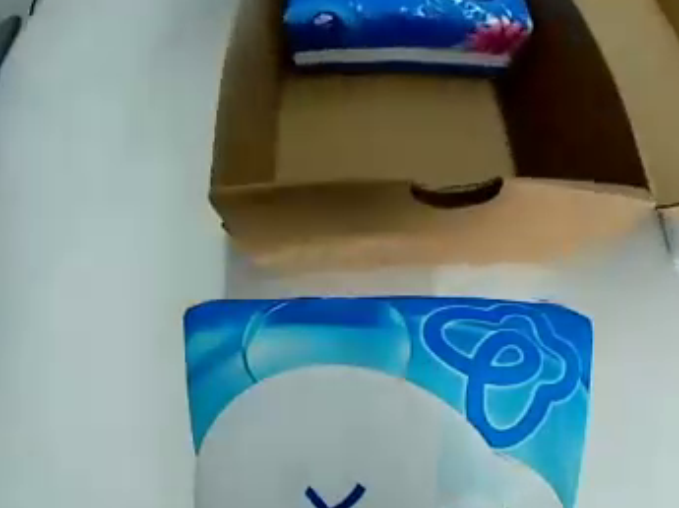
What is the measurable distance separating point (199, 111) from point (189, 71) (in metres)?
0.043

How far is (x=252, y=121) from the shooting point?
18.0 cm

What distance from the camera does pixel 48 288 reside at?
0.219 m

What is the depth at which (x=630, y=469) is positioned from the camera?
0.173 m

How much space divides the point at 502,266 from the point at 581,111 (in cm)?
9.4

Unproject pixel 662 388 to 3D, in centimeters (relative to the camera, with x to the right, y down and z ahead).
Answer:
(19.7, 7.2, 18.7)

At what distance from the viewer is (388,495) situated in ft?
0.198

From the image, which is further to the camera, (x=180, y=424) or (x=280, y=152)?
(x=280, y=152)

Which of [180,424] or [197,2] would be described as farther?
[197,2]

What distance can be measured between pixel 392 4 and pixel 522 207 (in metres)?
0.138

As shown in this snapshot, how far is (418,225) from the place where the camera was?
15.5 cm

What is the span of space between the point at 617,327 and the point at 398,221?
155 millimetres

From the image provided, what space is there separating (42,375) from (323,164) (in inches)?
8.33

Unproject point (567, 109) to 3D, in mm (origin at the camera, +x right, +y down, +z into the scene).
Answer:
(113, -80, 182)

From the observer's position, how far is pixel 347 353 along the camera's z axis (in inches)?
2.70

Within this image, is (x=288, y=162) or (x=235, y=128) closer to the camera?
(x=235, y=128)

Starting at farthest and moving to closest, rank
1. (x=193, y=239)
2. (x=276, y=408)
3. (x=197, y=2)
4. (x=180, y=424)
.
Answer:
1. (x=197, y=2)
2. (x=193, y=239)
3. (x=180, y=424)
4. (x=276, y=408)

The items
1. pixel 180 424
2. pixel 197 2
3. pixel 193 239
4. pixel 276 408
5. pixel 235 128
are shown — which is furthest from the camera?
pixel 197 2

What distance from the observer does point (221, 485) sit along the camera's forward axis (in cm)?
6.3

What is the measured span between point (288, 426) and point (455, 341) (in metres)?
0.032

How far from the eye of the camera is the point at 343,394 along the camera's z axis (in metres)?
0.066

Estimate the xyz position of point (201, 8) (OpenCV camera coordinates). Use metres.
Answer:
(-0.114, -0.210, 0.290)

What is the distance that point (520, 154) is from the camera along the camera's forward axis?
22.6 centimetres
